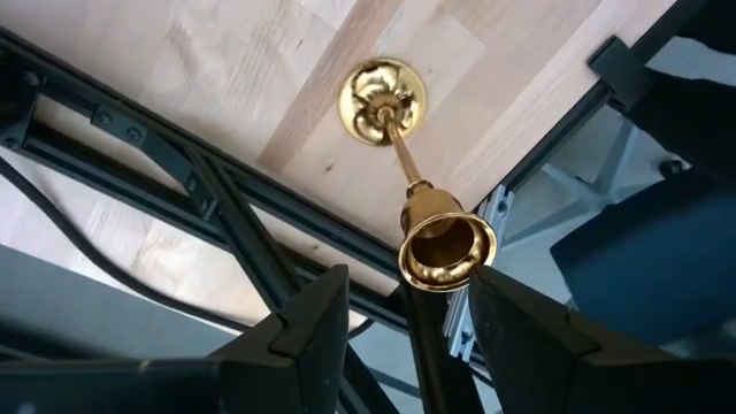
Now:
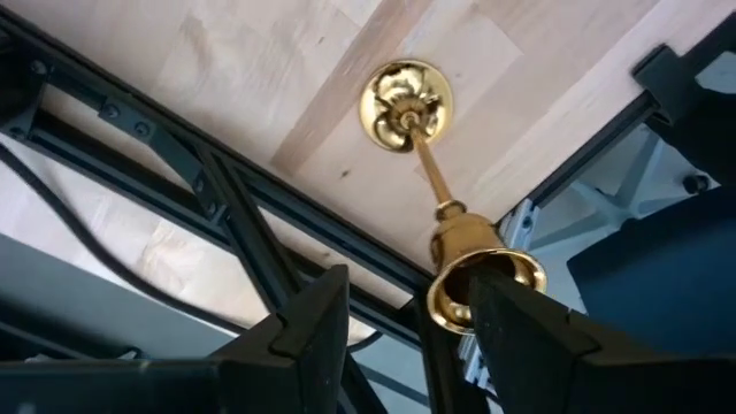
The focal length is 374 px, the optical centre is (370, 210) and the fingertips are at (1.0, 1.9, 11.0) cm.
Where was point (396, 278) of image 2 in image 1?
[382, 266]
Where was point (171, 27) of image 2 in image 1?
[157, 36]
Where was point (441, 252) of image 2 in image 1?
[408, 222]
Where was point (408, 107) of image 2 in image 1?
[384, 103]
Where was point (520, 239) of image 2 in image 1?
[496, 223]
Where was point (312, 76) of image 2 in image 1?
[293, 77]
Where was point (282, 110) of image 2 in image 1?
[266, 111]
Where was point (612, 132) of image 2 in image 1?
[574, 118]
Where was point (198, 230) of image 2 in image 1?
[191, 229]
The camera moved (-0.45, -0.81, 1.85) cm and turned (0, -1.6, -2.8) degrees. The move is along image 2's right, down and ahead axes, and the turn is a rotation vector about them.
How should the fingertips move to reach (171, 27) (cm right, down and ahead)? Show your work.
Same point in image 1: (157, 36)
Lens distortion: small
With the camera's turn undone = (157, 36) rotated by (0, 1.6, 2.8) degrees = (179, 29)
Shift in x = 179 - 171 = 8 px, too small to triangulate
Estimated depth: about 24.5 cm
Right of the camera: about -13.2 cm
Down from the camera: about -12.2 cm
From the fingertips = (right, down, depth) - fingertips = (-13.2, -12.2, 24.5) - (1.0, 1.9, 11.0) = (-14.2, -14.1, 13.5) cm
Would closing now pinch that exact spot? no
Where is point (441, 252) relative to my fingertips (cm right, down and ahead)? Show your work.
Same point in image 1: (408, 222)
Lens distortion: small
With the camera's turn undone = (408, 222) rotated by (0, 1.6, 2.8) degrees = (418, 224)
Shift in y = 224 - 252 = -28 px
Pixels from centre = 224 - 210 = 14 px
Depth = (focal length * move down - pixels from centre * move ahead) / shift = (374 * (-0.81) - 14 * 1.85) / (-28) = (-302.94 - 25.9) / (-28) = -328.84 / (-28) = 11.7 cm
Right of the camera = (x - centre x) * depth / focal length = (441 - 370) * 11.7 / 374 = 2.2 cm
Down from the camera = (y - centre y) * depth / focal length = (252 - 210) * 11.7 / 374 = 1.3 cm
From the fingertips = (right, down, depth) - fingertips = (2.2, 1.3, 11.7) - (1.0, 1.9, 11.0) = (1.2, -0.6, 0.7) cm
Would closing now pinch that exact spot? maybe
